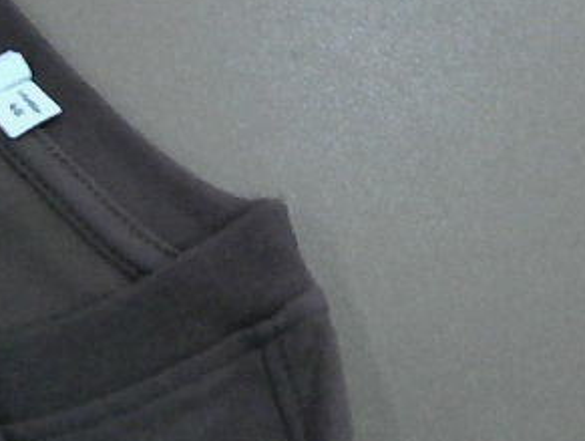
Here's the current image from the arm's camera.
Compute the depth of the point at 260,371 in camera coordinates. A rough figure will do. Tell me briefly.
The point at 260,371 sits 17 cm from the camera.
For this image, determine the depth of the point at 376,369. A rough figure will do. Use a full sentence.
In this image, the depth of the point at 376,369 is roughly 18 cm.
Estimate the camera's range to the point at 175,67. A rough figure will do. Use a full sentence.
In camera coordinates, the point at 175,67 has a depth of 20 cm.
The point at 519,363 is less than 10 cm from camera, true? Return a boolean.
false
What is the true 3D distance from the point at 300,141 to the point at 519,363? A rough figure will do. Use a full sentence.
From the point at 300,141 to the point at 519,363 it is 6 cm.
Tell me the distance from the camera to the point at 364,248. A rough figure will do. Use a full sentence.
The distance from the camera to the point at 364,248 is 19 cm.
distance camera the point at 113,35
A rough figure will do. Use a full sentence.
Along the camera's viewing axis, the point at 113,35 is 20 cm out.
